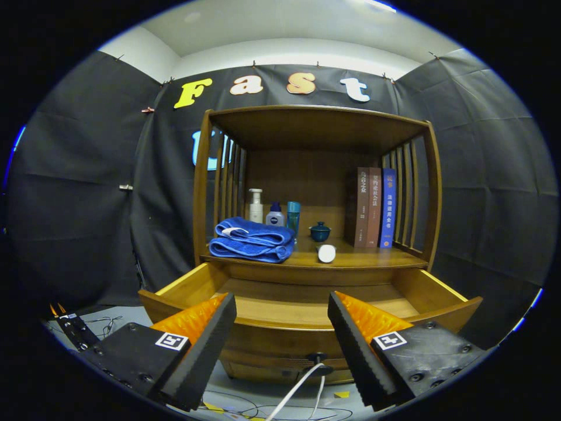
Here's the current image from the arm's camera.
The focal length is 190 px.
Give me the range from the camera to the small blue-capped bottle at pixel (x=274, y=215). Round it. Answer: 61 cm
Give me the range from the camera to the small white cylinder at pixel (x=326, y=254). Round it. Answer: 38 cm
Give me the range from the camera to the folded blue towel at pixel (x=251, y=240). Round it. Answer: 40 cm
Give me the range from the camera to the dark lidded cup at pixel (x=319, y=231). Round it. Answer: 59 cm
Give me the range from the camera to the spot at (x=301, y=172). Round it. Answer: 70 cm
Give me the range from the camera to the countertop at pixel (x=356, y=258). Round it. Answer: 41 cm
